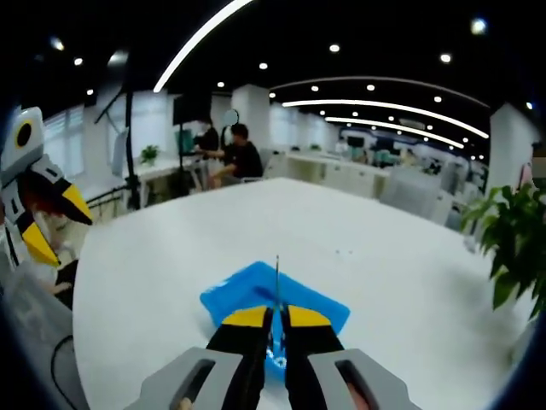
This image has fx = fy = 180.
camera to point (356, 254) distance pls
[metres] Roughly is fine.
0.40
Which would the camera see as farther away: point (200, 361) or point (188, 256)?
point (188, 256)
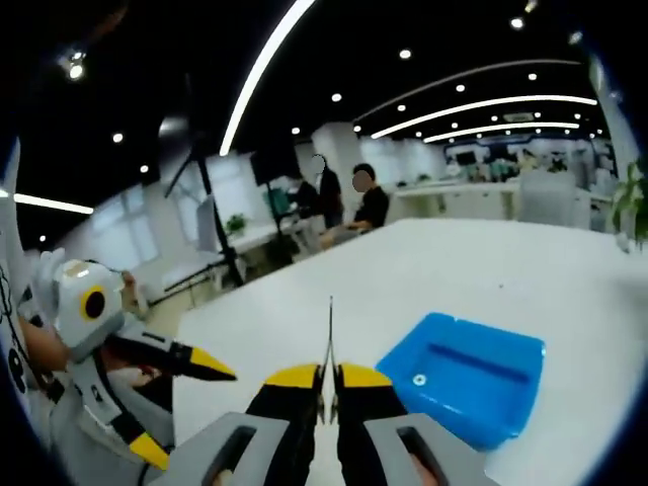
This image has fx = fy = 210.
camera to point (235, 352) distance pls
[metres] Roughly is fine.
0.36
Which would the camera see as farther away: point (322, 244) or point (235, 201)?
point (235, 201)
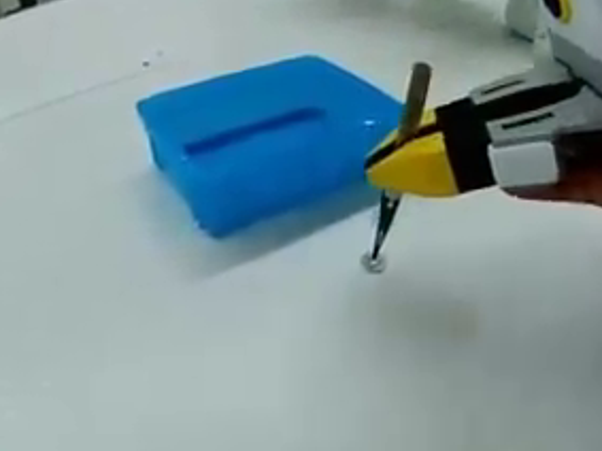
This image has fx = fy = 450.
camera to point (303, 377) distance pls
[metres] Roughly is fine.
0.22
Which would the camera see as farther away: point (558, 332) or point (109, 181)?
point (109, 181)
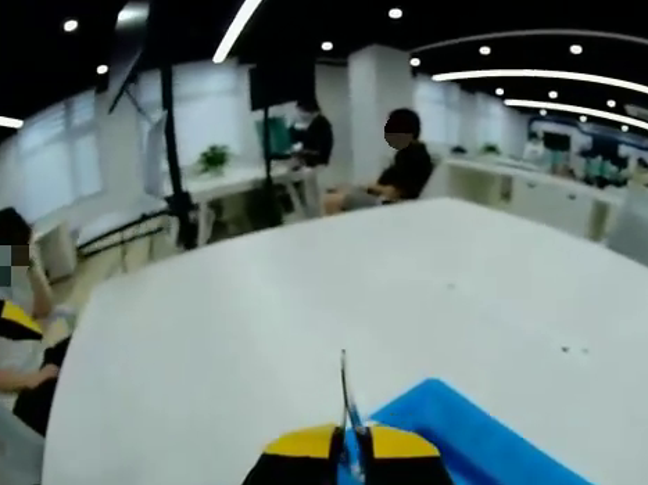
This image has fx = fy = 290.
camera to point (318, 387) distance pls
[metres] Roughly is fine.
0.26
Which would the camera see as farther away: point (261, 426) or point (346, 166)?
point (346, 166)
